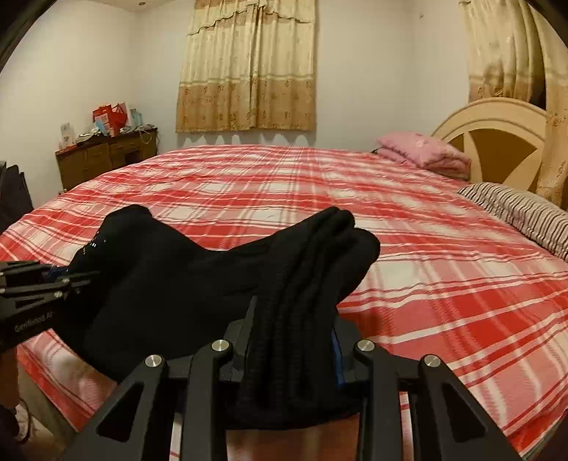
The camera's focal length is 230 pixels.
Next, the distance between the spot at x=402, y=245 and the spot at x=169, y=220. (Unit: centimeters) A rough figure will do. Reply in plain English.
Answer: Measured point to point, the spot at x=402, y=245 and the spot at x=169, y=220 are 38 cm apart.
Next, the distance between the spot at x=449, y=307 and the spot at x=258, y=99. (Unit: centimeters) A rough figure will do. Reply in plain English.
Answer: Measured point to point, the spot at x=449, y=307 and the spot at x=258, y=99 are 237 cm apart.
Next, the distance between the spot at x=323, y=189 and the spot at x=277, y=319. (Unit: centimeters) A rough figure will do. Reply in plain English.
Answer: Measured point to point, the spot at x=323, y=189 and the spot at x=277, y=319 are 47 cm apart.
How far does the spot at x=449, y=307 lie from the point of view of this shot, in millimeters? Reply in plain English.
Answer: The spot at x=449, y=307 has a depth from the camera of 157 mm.
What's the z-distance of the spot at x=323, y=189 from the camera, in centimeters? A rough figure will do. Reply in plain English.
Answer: The spot at x=323, y=189 appears at a camera distance of 53 cm.
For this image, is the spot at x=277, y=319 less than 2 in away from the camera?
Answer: No
